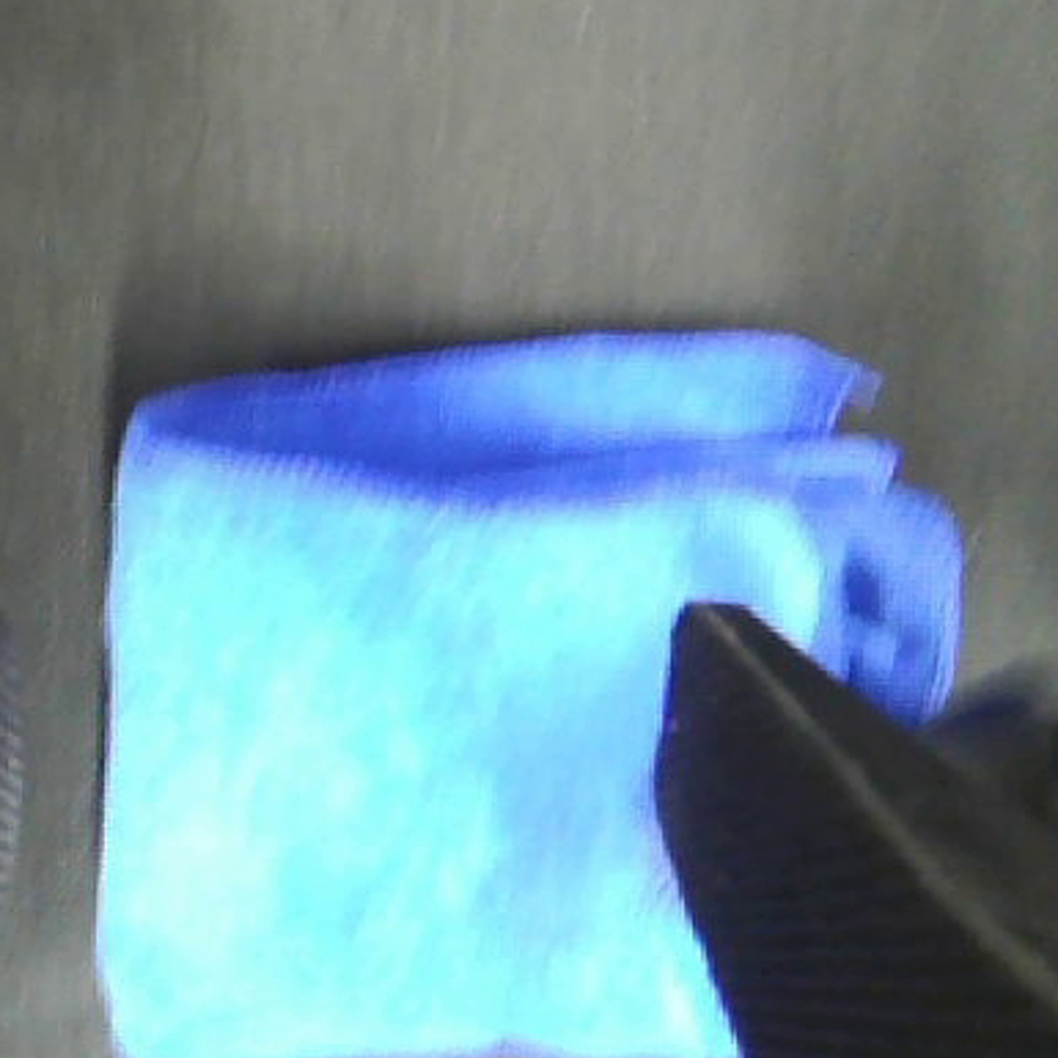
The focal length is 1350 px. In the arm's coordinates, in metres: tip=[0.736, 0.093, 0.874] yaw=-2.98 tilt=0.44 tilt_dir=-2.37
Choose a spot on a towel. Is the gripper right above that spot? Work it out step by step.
Towel: pixel (485, 685)
Going straight down, the gripper lands at: (41, 425)
Gap right in the picture ≈ 0.072 m
Gap up in the picture ≈ -0.043 m
Picture right, in the arm's axes = (cos(yaw), sin(yaw)) = (cos(-2.98), sin(-2.98)) = (-0.987, -0.161)
Picture up, in the arm's axes = (-sin(yaw), cos(yaw)) = (0.161, -0.987)
Move = gap right × picture right + gap up × picture up = 0.072 × (-0.987, -0.161) + (-0.043) × (0.161, -0.987) = (-0.078, 0.031) m
New position = tip + move = (0.736, 0.093) + (-0.078, 0.031) = (0.658, 0.124) m
Distance to move = √((-0.078)² + 0.031²) = 0.084 m
Lined up (within 0.02 m)? 0.084 ≥ 0.02, so no
